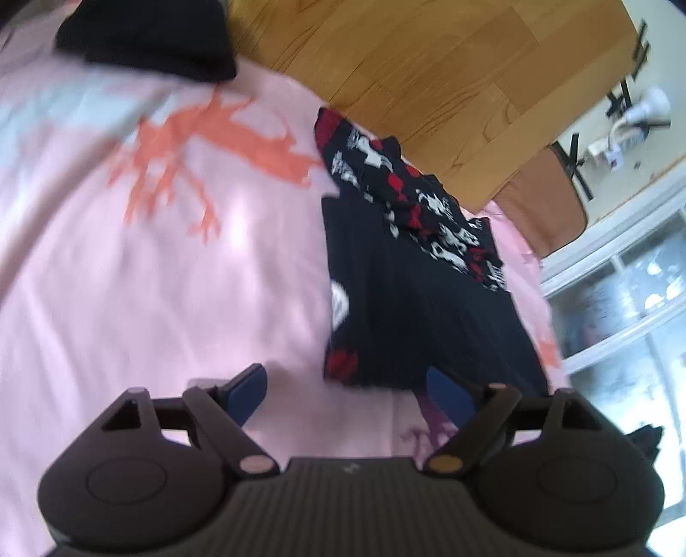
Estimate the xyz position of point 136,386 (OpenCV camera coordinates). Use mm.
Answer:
(-90, 38, 108)

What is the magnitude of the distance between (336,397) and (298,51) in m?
0.451

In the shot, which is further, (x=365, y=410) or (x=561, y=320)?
(x=561, y=320)

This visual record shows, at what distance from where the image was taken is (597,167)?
0.536m

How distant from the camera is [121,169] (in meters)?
0.143

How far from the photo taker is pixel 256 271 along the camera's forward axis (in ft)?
0.598

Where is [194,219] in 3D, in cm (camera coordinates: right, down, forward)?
(-9.2, -4.4, 16.7)

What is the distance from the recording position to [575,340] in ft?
2.307

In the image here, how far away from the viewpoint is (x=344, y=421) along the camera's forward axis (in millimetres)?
174

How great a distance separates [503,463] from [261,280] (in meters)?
0.157

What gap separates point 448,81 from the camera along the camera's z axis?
1.339 ft

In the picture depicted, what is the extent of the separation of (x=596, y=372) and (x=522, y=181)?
506mm

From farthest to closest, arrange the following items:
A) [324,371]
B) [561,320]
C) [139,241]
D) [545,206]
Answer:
1. [561,320]
2. [545,206]
3. [324,371]
4. [139,241]

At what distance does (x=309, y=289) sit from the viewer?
0.666ft

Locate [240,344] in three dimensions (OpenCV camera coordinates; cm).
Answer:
(-5.6, 2.5, 15.3)

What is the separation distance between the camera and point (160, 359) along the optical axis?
12.1cm

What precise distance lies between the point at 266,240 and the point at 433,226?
20.5 cm

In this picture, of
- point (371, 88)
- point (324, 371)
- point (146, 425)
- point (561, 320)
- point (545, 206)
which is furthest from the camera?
point (561, 320)

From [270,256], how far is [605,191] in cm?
83.2

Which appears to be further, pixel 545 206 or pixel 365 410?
pixel 545 206

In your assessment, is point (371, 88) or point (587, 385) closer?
point (371, 88)

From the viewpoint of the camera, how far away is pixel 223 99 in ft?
0.800

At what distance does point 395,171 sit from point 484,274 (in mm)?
181
